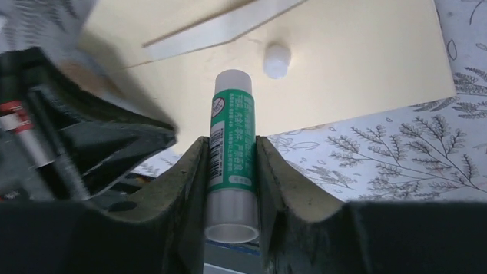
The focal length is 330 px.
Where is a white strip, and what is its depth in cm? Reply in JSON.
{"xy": [223, 28], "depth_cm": 20.7}
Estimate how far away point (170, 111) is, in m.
0.269
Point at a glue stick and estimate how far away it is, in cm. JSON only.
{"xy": [232, 203], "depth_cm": 11.2}
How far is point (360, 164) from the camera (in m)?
0.250
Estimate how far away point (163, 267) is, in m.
0.058
